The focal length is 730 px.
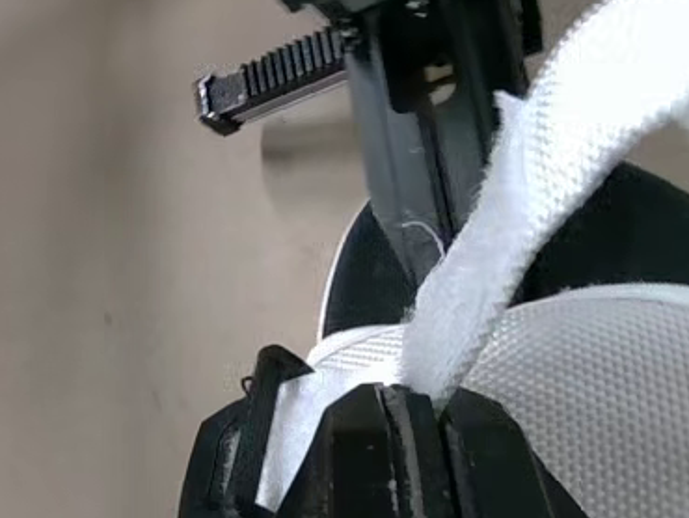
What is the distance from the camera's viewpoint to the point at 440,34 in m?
0.129

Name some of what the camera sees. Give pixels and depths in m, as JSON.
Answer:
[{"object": "white hook-and-loop strap", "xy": [585, 125], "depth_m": 0.080}]

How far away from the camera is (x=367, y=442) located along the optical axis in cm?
7.2

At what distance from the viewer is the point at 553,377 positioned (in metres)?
0.106

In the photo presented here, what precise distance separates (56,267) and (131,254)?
0.021 metres

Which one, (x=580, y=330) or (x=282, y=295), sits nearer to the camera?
(x=580, y=330)

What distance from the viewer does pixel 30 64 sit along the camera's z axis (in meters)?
0.222

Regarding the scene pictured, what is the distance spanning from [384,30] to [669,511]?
89mm

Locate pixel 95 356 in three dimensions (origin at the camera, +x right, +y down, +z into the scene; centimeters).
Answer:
(-6.2, 2.4, 17.8)

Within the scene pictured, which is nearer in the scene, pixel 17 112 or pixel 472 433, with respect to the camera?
pixel 472 433

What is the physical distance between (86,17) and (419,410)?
0.189 meters

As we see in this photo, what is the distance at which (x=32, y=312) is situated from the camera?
186 millimetres

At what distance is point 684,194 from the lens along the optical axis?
132 mm

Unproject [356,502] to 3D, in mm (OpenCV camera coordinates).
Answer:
(1, 22, 64)

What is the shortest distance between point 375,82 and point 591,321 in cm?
5.5

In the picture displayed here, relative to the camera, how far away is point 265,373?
0.111 meters

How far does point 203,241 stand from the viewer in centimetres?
18.5

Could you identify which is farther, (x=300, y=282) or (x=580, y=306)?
(x=300, y=282)
